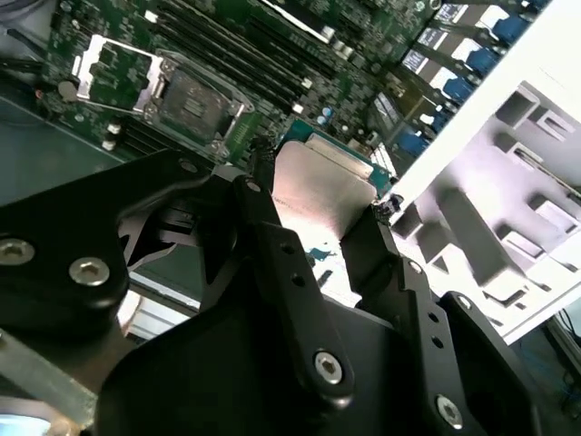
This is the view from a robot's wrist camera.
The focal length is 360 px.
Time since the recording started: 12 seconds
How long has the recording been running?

12 seconds

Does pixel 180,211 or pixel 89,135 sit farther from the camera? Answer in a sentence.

Pixel 89,135 is deeper.

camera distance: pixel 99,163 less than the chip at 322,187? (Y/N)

N

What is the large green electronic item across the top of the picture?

Motherboard

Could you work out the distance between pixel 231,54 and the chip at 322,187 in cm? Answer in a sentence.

They're about 23.4 centimetres apart.

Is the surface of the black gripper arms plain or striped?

Plain

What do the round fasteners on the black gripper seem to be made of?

They seem to be made of shiny metal.

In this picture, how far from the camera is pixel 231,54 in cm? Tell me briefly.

Looks like 32.7 centimetres.

